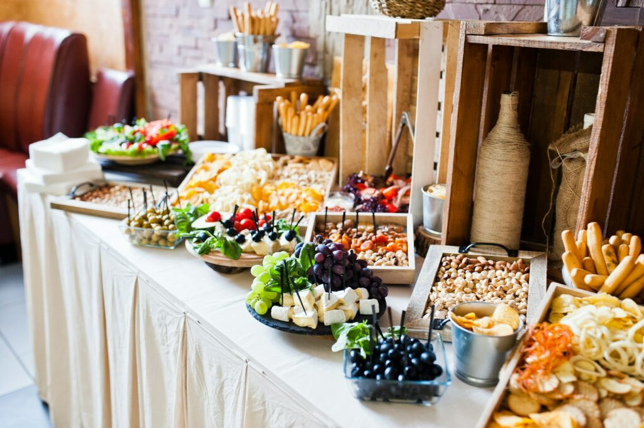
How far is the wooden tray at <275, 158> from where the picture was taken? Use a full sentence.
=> The scene depth at the wooden tray at <275, 158> is 7.8 feet.
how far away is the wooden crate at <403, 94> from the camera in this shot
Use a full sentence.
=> In camera coordinates, the wooden crate at <403, 94> has a depth of 7.0 feet.
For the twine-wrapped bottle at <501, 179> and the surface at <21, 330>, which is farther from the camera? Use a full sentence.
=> Seen from the camera, of the twine-wrapped bottle at <501, 179> and the surface at <21, 330> the further one is the surface at <21, 330>.
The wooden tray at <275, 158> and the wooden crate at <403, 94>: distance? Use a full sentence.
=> Taking depth into account, the wooden tray at <275, 158> and the wooden crate at <403, 94> are 1.4 feet apart.
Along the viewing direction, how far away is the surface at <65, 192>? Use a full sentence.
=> From where the picture was taken, the surface at <65, 192> is about 7.2 feet away.
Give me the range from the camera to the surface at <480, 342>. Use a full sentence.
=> Relative to the camera, the surface at <480, 342> sits at a depth of 4.5 feet.
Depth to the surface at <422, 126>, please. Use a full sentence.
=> The z-distance from the camera to the surface at <422, 126> is 6.2 feet.
